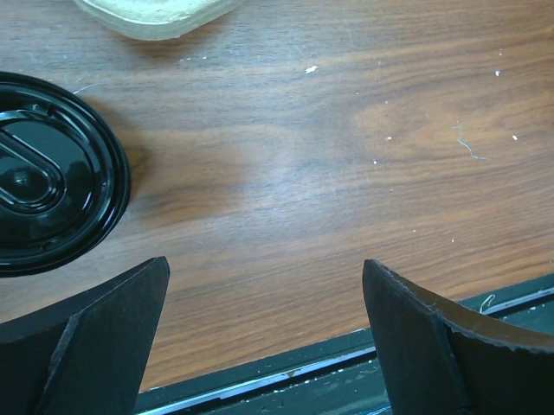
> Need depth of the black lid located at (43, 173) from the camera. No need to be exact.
16 cm
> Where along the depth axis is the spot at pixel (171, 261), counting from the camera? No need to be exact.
24 cm
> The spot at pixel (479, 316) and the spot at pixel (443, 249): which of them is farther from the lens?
The spot at pixel (443, 249)
